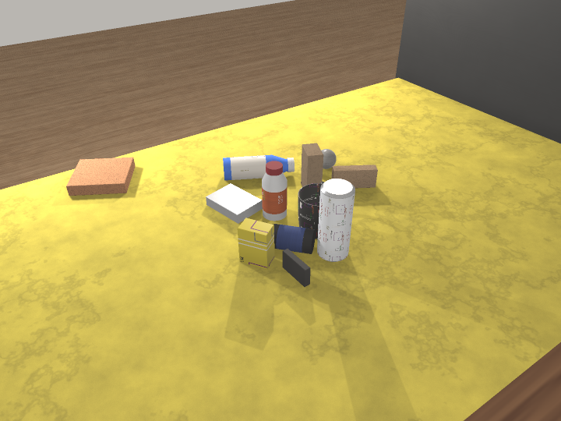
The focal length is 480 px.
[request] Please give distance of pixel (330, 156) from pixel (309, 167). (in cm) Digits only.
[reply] 11.5
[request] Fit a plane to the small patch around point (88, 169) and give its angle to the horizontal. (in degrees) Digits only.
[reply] 0
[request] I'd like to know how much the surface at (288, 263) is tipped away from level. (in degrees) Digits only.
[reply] 89
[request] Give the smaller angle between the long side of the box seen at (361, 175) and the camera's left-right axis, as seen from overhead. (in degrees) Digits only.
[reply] 3
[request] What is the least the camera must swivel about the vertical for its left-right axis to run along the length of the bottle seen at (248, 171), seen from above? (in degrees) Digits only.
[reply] 7
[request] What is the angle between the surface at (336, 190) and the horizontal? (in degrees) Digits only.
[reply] 1
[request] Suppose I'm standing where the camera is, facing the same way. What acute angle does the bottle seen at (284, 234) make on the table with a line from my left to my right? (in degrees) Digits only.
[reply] 14
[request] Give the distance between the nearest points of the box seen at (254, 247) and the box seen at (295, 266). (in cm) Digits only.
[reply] 2.0
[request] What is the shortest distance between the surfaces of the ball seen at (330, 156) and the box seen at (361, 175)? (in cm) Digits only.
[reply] 4.4
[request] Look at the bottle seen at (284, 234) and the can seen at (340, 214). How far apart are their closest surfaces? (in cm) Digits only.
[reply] 0.7
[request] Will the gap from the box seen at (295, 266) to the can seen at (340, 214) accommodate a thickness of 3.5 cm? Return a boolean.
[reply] true
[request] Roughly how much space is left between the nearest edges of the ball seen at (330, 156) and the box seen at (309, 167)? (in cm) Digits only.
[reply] 4.4
